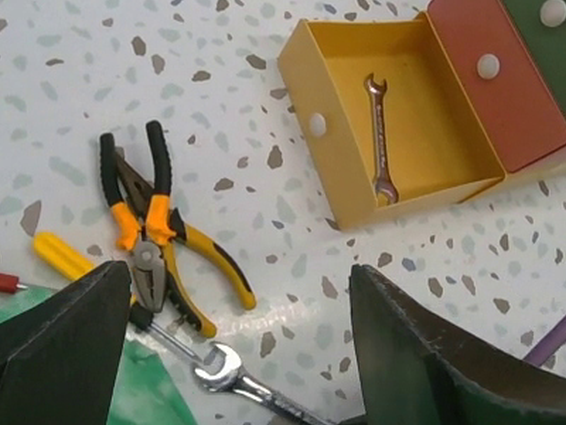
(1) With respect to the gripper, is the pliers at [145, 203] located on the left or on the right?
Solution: left
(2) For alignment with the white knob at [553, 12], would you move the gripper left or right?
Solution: right
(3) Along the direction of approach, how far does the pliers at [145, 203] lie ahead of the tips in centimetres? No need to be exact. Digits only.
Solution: 19
